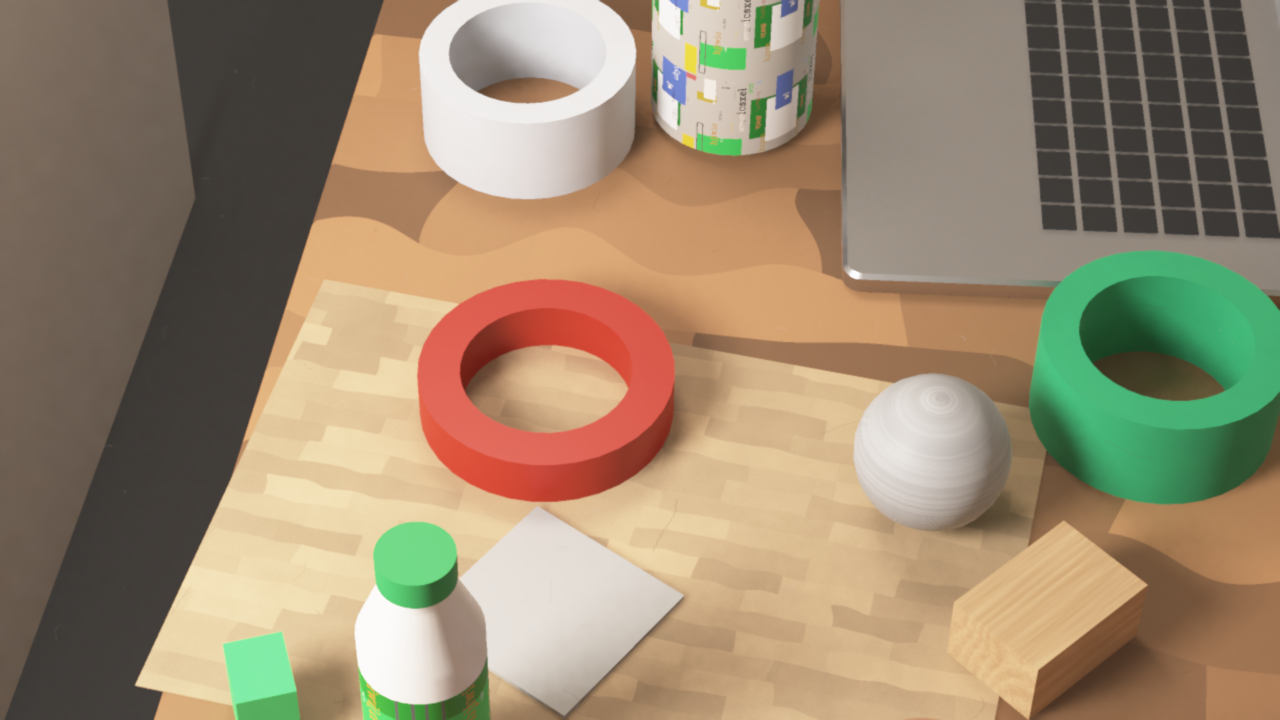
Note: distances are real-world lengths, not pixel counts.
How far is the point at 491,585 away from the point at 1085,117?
40.3 cm

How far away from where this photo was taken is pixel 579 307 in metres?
1.238

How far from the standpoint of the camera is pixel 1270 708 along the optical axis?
1.118 meters

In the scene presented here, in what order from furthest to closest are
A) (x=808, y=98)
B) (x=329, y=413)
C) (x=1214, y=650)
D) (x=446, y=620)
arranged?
(x=808, y=98)
(x=329, y=413)
(x=1214, y=650)
(x=446, y=620)

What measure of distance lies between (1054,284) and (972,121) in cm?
11.6

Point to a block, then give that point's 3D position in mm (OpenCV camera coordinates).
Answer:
(261, 678), at (-148, 124, 1078)

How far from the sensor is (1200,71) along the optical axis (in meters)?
1.375

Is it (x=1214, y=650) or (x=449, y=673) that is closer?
(x=449, y=673)

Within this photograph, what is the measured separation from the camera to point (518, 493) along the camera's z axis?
118.7 cm

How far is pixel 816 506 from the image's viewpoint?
1190 millimetres

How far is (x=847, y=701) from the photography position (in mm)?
1117

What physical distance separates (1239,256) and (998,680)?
0.280 meters

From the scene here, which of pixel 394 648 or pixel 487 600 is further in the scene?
pixel 487 600

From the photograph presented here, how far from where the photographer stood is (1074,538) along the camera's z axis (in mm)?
1136

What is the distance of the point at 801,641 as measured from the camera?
1.138 metres

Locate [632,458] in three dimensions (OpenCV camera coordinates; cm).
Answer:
(-0.3, 4.3, 119.2)

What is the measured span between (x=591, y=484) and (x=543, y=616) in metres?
0.071

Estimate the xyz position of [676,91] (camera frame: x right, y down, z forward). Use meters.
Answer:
(0.018, -0.129, 1.324)
